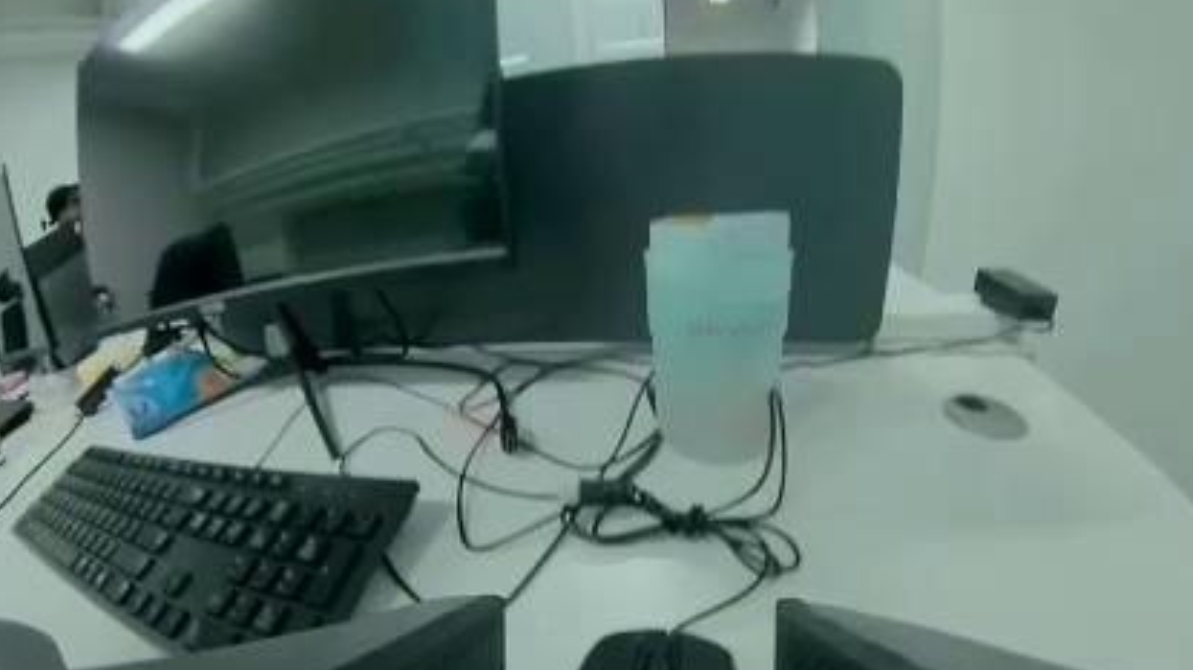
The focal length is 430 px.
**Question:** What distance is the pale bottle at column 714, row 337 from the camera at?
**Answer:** 221 mm

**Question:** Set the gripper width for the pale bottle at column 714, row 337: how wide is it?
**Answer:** 71 mm

